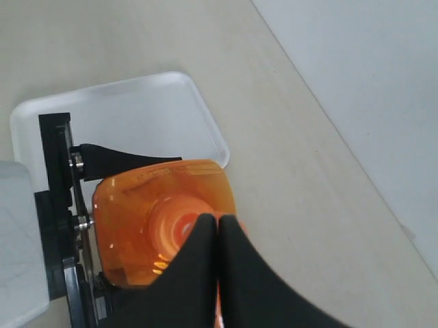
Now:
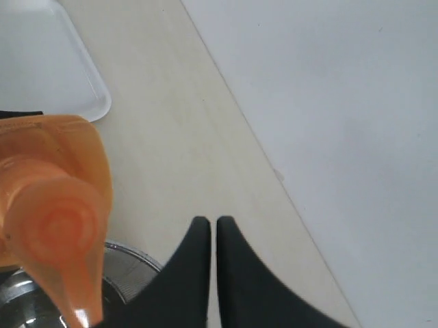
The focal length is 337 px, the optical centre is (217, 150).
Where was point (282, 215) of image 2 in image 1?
[415, 278]
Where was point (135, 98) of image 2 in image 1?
[250, 151]
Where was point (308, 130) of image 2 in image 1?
out of view
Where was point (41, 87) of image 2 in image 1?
[173, 144]
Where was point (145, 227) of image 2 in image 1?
hidden
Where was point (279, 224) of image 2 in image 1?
[412, 288]
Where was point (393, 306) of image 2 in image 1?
out of view
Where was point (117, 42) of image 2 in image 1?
[234, 102]
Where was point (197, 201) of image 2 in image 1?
[314, 254]
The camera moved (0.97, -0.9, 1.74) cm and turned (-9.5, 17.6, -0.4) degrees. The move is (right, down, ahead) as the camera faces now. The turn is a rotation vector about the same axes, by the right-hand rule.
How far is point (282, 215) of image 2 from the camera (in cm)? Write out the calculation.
In image 1: (415, 278)
Lens distortion: small
Without the rotation = (415, 278) rotated by (9.5, -17.6, 0.4) degrees = (288, 207)
Parallax in y = 207 - 215 = -8 px, too small to triangulate
Depth by eye ≈ 47.8 cm
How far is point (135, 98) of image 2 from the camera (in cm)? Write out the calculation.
In image 1: (250, 151)
Lens distortion: small
Without the rotation = (250, 151) rotated by (9.5, -17.6, 0.4) degrees = (145, 94)
Parallax in x = 145 - 135 = 10 px
Pixels from centre = 145 - 217 = -72 px
Depth = (focal length · move right - pixels from centre · move ahead) / parallax = (337 · 0.97 - (-72) · 1.74) / 10 = (326.89 - (-125.28)) / 10 = 452.17 / 10 = 45.2 cm
